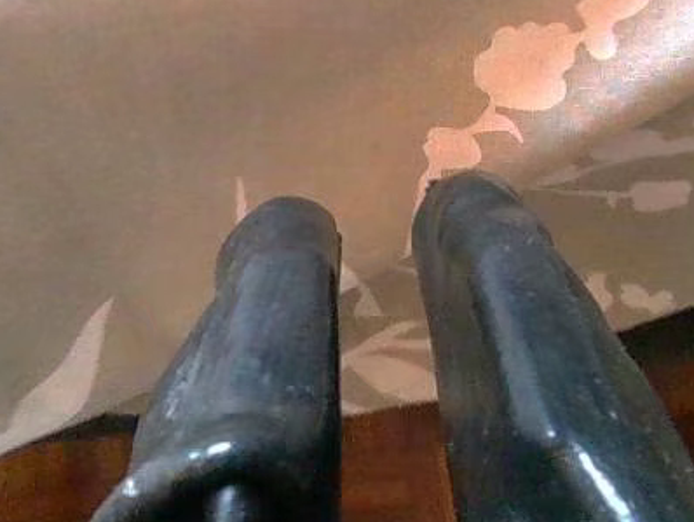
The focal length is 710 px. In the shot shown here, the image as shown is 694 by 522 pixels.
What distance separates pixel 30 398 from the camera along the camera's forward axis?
0.597 ft

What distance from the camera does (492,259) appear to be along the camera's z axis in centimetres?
7.1

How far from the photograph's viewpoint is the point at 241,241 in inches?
3.12

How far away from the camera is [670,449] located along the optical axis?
6.4cm

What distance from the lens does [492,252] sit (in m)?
0.072

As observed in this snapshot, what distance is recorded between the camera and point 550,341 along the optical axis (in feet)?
0.205

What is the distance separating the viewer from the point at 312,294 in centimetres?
6.9

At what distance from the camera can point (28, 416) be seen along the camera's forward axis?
0.184 meters
